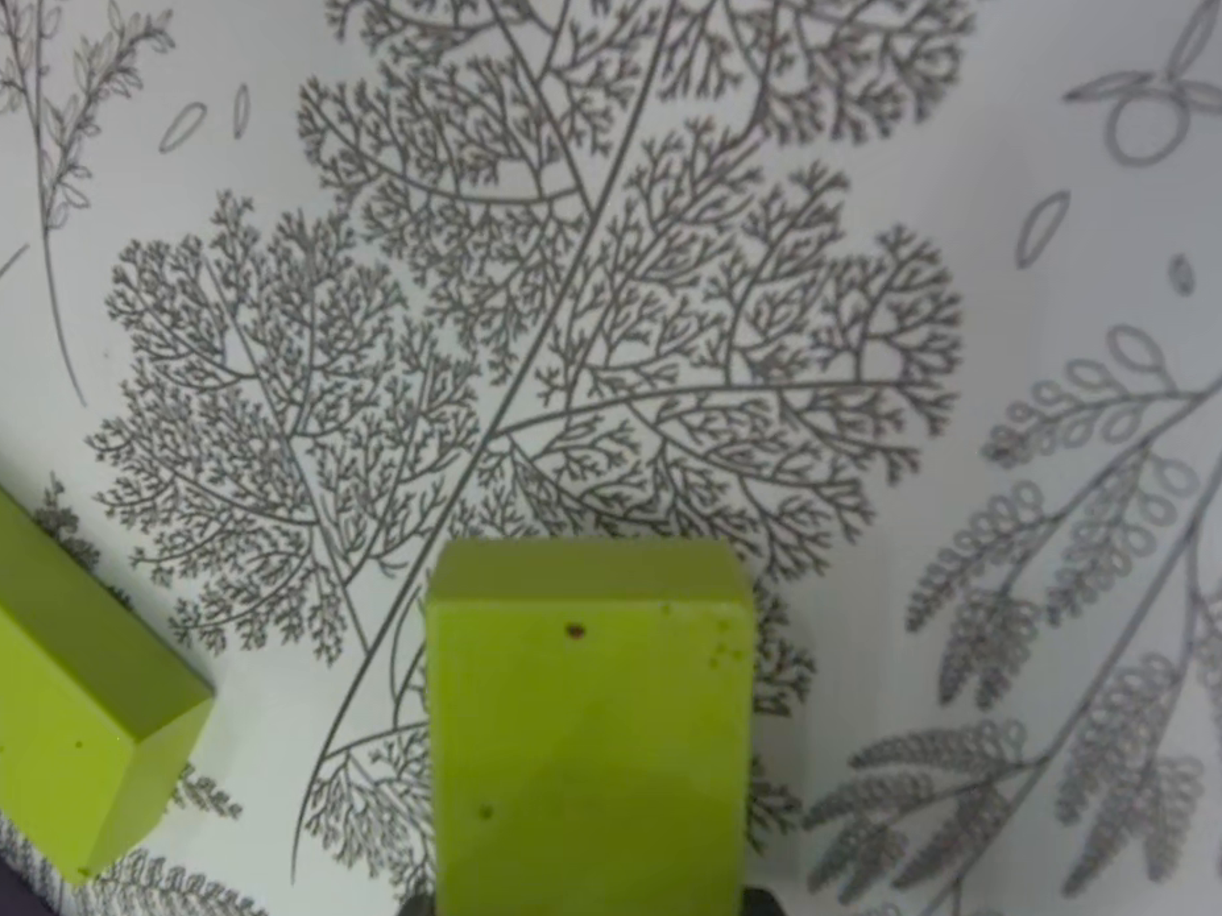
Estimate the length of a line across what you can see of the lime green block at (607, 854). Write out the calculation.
Real span: about 2.9 cm
Edge pixels: (438, 854), (742, 854)
Apparent span = 742 - 438 = 304 px
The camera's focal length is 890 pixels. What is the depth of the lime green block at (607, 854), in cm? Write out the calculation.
Distance = focal length * real span / apparent span = 890 * 2.9 / 304 = 8.5 cm
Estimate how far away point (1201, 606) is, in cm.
8.2
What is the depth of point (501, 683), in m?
0.081
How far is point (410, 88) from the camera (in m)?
0.101
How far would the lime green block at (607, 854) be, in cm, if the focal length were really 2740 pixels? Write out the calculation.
Distance = focal length * real span / apparent span = 2740 * 2.9 / 304 = 26.1 cm
